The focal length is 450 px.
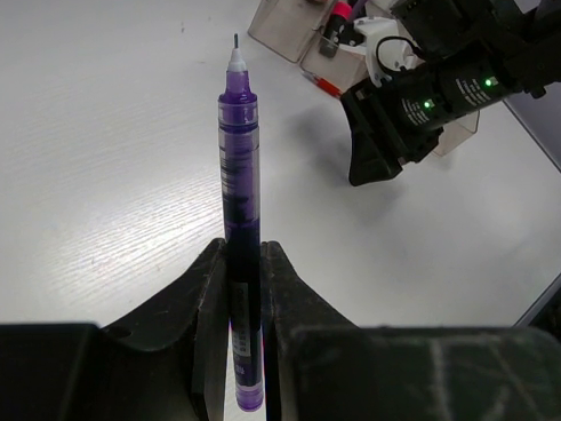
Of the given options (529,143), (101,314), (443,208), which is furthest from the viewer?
(529,143)

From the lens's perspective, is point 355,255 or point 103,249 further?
point 355,255

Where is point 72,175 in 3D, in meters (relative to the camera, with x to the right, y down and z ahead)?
(-0.190, -0.032, 0.400)

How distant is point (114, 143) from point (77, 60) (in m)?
0.106

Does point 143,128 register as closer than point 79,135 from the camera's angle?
No

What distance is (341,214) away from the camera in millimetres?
503

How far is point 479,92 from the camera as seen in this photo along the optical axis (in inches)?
14.60

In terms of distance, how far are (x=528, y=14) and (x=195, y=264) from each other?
34.3 cm

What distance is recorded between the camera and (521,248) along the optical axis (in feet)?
1.970

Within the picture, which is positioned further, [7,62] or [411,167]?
[411,167]

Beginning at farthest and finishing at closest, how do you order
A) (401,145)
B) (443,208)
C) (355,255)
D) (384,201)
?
(443,208)
(384,201)
(355,255)
(401,145)

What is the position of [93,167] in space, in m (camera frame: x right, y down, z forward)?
(-0.176, -0.040, 0.411)

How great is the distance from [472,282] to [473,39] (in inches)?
11.92

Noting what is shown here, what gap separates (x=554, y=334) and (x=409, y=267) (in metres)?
0.198

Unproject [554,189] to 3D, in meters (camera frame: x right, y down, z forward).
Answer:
(0.415, -0.032, 0.686)

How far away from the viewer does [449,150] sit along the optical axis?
1.967 feet

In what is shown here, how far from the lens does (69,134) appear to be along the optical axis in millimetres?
415

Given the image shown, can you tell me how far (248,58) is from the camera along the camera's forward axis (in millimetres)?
549

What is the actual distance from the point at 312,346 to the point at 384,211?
1.676ft

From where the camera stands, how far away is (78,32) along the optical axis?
0.466 meters

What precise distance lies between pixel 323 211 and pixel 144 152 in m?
0.200

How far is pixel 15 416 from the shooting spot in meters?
0.030

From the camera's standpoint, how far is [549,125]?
750mm
